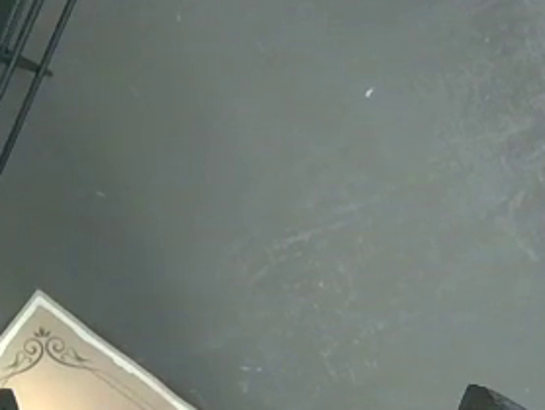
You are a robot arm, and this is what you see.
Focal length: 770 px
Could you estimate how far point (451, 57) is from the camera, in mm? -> 399
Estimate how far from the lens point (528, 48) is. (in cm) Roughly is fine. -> 40
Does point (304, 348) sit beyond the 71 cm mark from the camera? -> nope
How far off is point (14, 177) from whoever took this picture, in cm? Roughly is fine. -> 39
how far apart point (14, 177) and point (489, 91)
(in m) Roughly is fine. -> 0.24
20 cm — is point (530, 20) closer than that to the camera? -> nope
